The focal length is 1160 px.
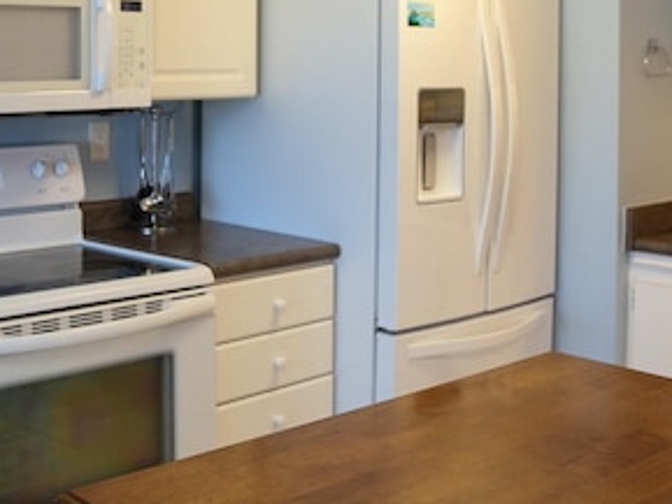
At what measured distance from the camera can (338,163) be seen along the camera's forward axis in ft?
10.7

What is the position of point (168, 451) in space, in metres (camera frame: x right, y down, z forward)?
(-0.40, 0.48, 2.81)

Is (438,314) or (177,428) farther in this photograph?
(438,314)

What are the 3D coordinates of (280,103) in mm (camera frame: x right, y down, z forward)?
(-162, -434, 3368)

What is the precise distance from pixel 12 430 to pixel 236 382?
73cm

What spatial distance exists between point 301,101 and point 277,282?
55 cm

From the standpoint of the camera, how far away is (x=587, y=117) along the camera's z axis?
3.66 m

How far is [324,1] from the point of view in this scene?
3219mm

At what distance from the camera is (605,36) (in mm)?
3587

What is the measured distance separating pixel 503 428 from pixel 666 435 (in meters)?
0.24

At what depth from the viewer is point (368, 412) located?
193 centimetres

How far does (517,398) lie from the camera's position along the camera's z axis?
201 cm

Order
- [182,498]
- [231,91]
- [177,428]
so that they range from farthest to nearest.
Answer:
[231,91] → [177,428] → [182,498]

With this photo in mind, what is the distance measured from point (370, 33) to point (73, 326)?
1.17m

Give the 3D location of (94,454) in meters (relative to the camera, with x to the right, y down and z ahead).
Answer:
(-0.55, 0.46, 2.64)

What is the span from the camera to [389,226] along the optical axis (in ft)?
10.4

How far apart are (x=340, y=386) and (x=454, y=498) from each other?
1.76 m

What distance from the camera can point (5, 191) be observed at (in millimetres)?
2984

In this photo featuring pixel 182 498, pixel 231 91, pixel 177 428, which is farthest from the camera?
pixel 231 91

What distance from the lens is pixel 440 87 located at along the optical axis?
319 cm

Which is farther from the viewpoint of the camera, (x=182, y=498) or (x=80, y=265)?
(x=80, y=265)

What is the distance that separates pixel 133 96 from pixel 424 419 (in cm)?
139
